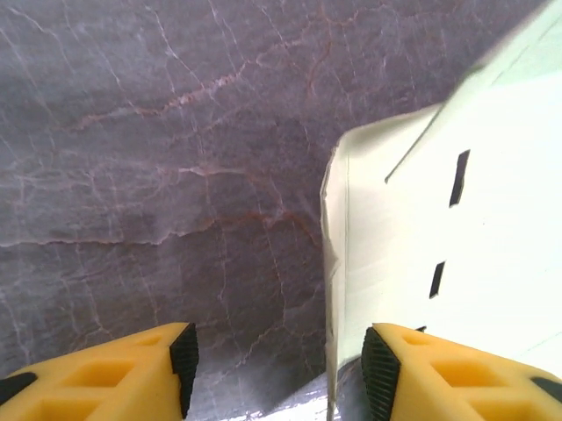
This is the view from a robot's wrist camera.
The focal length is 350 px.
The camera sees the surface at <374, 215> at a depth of 139 millimetres.
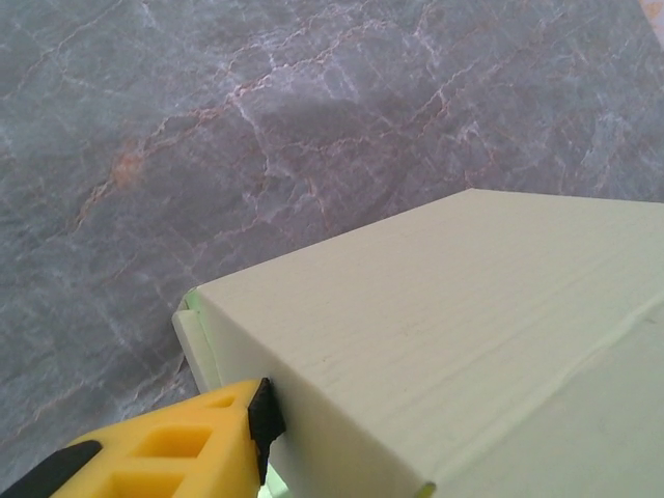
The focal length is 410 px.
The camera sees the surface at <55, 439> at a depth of 138 millimetres.
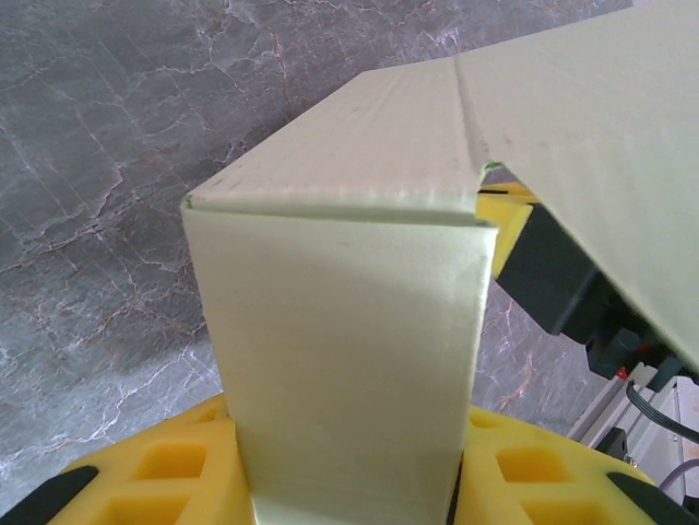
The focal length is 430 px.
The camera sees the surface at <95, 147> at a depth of 144 millimetres.
